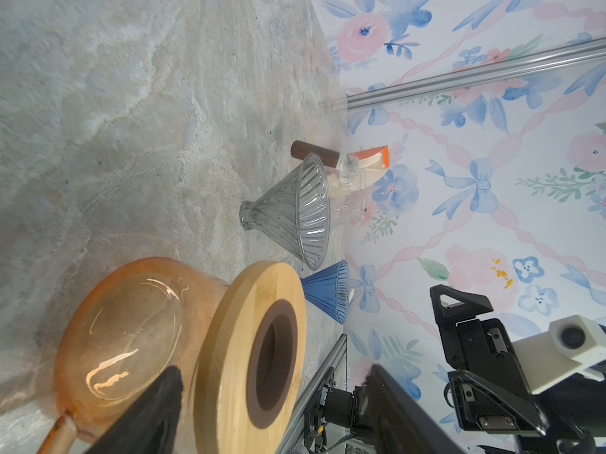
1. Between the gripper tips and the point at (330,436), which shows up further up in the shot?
The gripper tips
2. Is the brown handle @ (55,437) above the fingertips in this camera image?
No
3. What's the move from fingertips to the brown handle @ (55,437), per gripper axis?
Left by 112 mm, then down by 58 mm, then forward by 12 mm
